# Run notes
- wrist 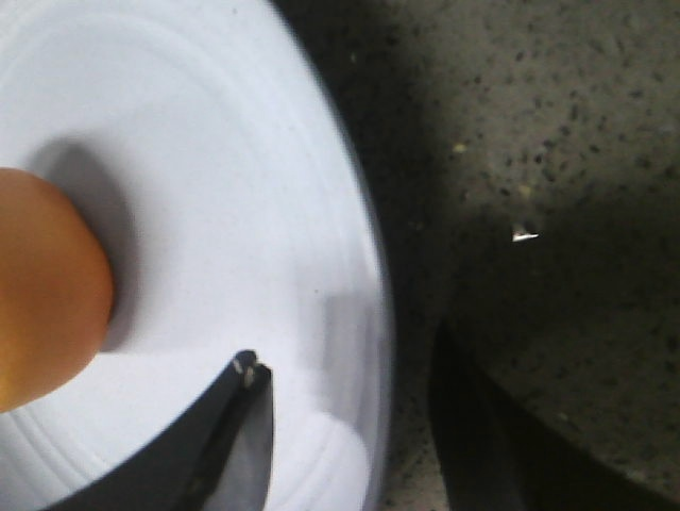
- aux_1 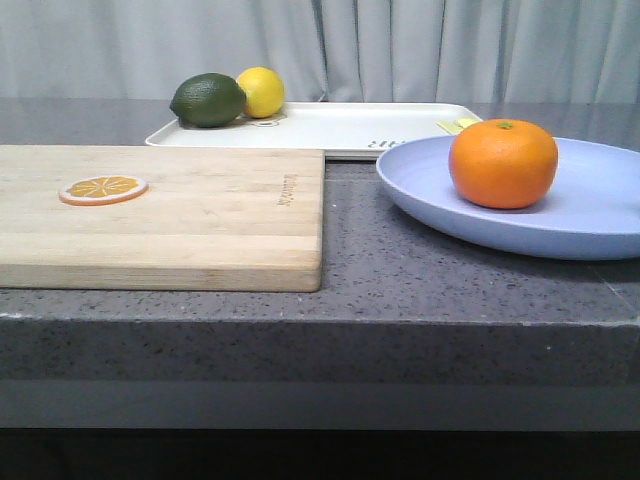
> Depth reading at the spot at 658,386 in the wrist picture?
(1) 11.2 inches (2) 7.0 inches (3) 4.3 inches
3
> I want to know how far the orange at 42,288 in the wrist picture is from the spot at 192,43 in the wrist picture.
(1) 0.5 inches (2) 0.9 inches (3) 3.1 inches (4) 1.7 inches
3
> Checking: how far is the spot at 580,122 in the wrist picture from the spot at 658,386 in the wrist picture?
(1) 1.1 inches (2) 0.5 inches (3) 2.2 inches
3
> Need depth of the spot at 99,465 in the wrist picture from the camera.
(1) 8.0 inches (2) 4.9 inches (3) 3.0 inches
1
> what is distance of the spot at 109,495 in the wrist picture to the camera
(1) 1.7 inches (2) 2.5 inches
2
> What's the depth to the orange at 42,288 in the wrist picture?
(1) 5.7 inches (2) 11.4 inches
1
